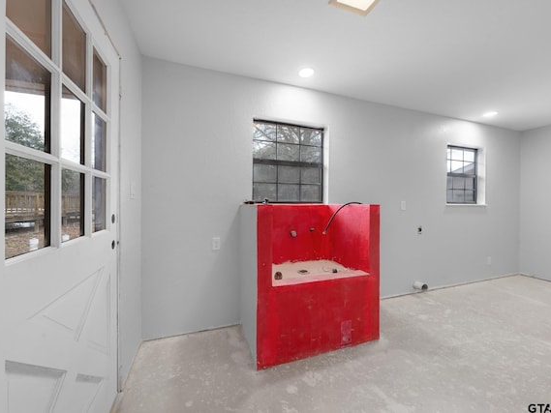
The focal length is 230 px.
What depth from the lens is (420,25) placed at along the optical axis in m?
1.67

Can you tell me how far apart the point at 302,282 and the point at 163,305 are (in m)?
1.26

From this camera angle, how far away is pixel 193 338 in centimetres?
202

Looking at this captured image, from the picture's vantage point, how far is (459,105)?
9.82 ft

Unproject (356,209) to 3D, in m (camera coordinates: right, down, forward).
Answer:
(0.72, 0.03, 2.10)

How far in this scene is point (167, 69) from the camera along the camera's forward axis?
1.99 meters

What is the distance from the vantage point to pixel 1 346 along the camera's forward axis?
21.1 inches

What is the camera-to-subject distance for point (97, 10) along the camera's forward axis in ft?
3.51

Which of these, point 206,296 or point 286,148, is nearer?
point 206,296

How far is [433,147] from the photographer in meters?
3.22

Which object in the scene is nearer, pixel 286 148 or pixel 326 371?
pixel 326 371

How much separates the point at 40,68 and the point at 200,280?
181cm

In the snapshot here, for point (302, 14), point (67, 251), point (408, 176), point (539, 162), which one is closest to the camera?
point (67, 251)

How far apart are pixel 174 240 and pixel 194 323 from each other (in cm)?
80

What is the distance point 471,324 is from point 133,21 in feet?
12.8

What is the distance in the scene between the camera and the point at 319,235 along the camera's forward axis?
94.4 inches

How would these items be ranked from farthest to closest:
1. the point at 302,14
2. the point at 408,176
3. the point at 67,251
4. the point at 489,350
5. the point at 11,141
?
the point at 408,176
the point at 489,350
the point at 302,14
the point at 67,251
the point at 11,141

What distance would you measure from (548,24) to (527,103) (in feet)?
5.65

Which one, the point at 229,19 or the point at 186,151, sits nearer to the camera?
the point at 229,19

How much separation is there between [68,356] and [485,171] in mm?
5038

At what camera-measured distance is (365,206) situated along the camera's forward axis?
1987 mm

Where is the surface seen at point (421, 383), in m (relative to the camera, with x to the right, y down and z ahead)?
(0.97, 1.19, 1.58)

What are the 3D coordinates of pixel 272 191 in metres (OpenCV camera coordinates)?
(-0.04, -0.16, 2.50)
